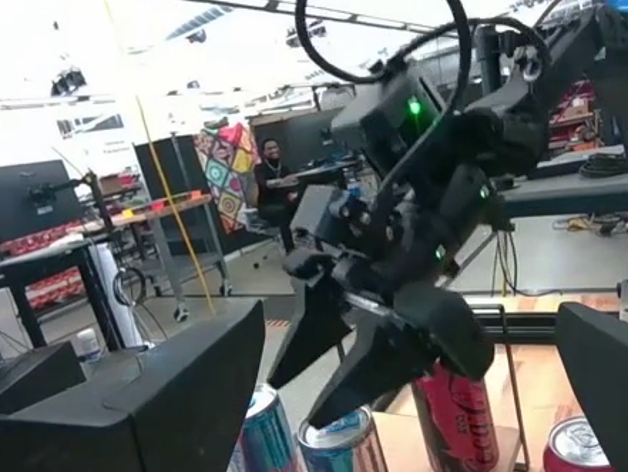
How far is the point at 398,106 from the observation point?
290 millimetres

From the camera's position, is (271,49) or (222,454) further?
(271,49)

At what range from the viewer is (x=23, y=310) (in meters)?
3.035

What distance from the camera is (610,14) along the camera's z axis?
393mm

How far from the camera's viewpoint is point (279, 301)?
386.5 centimetres

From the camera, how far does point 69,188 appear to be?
322.5 centimetres

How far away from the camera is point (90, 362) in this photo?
3195 millimetres

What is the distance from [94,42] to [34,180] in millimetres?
2510

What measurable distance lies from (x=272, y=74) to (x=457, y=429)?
18.321ft

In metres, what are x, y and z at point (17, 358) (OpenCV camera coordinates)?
(-1.411, 0.590, 2.383)

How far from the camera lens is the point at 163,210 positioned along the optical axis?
4.185m

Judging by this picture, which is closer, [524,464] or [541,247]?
[524,464]

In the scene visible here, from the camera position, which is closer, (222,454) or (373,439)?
(222,454)

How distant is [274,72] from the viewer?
5524mm

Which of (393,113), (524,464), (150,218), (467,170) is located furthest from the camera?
(150,218)

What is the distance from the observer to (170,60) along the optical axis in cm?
518.9

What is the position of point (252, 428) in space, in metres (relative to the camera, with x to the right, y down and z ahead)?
(-0.045, 0.144, 0.352)

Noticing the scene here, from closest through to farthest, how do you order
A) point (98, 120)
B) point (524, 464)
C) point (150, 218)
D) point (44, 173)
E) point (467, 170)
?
point (467, 170) → point (524, 464) → point (44, 173) → point (150, 218) → point (98, 120)

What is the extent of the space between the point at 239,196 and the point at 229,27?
6.195 ft

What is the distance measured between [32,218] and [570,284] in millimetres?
3312

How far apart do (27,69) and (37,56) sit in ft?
0.507

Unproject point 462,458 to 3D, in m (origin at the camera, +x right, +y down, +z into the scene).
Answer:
(0.129, 0.193, 0.385)

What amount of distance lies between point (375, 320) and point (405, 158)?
106 mm
